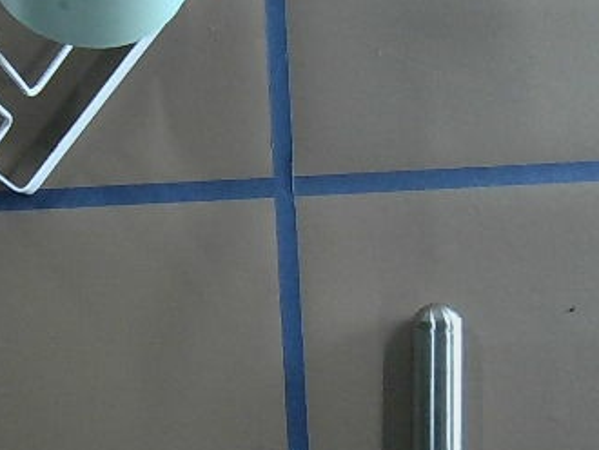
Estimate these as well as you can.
how far between the surface at (133, 378) and the surface at (93, 329)
1) 0.059 m
2) 0.117 m
3) 0.030 m
=> 3) 0.030 m
What depth would a depth sensor at the camera report for the surface at (285, 274)?
1) 2.890 m
2) 1.502 m
3) 0.780 m
4) 0.406 m
=> 4) 0.406 m
is the surface at (171, 311) closer than 0.8 m to the camera
1) Yes
2) No
=> 1) Yes
Estimate how far from the lens the surface at (120, 418) is.
1) 0.723 m
2) 2.430 m
3) 1.325 m
4) 0.394 m
=> 4) 0.394 m
The surface at (200, 13) and the surface at (285, 274): distance?
1) 0.132 m
2) 0.224 m
=> 1) 0.132 m
Estimate the distance that separates the surface at (294, 332) and the surface at (120, 418).
1) 0.196 m
2) 0.093 m
3) 0.021 m
4) 0.044 m
=> 2) 0.093 m
Say the depth of the surface at (200, 13).
1) 0.206 m
2) 0.411 m
=> 2) 0.411 m
